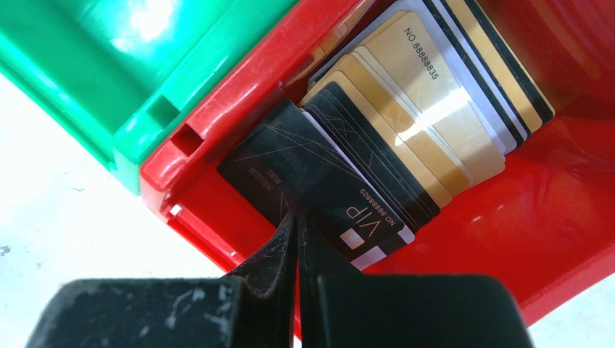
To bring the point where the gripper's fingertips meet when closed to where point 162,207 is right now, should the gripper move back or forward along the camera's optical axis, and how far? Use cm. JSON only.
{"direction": "back", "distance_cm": 3.5}

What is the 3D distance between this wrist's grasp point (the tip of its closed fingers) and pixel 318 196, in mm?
15

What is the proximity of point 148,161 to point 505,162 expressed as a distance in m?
0.155

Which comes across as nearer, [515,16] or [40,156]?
[515,16]

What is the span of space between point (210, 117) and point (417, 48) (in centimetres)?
9.9

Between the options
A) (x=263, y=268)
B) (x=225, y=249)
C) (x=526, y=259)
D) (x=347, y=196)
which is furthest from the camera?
(x=347, y=196)

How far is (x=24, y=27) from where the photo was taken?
11.5 centimetres

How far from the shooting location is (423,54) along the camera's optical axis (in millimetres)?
136

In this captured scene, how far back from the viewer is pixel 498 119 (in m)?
0.143

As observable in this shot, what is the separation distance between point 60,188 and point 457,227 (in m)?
0.211

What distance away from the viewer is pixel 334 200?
15.5 centimetres

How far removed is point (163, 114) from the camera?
83mm

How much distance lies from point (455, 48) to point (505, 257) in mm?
88

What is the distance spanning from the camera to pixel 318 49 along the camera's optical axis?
9.0cm

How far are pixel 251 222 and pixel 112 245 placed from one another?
0.309 feet

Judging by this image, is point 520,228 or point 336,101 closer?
point 520,228

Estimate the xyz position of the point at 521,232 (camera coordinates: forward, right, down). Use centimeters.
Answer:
(11.7, 8.1, 2.1)

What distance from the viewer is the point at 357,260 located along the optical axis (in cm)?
16.4

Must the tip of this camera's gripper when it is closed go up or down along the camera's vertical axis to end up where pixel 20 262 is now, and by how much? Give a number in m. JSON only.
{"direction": "down", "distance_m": 0.032}

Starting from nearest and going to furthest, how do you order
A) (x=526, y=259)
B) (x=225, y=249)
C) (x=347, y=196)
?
(x=526, y=259) → (x=225, y=249) → (x=347, y=196)

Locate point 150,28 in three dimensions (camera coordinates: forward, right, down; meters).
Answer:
(0.148, -0.075, -0.070)

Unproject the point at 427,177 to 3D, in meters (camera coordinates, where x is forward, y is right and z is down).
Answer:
(0.151, 0.058, 0.001)

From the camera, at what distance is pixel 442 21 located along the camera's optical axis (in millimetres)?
133

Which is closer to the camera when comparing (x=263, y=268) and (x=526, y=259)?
(x=263, y=268)

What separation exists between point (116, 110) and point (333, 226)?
0.360 feet

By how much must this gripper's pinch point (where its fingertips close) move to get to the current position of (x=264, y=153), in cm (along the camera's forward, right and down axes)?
(0.2, -1.7, -3.1)

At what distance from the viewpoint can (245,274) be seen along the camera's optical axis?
0.079m
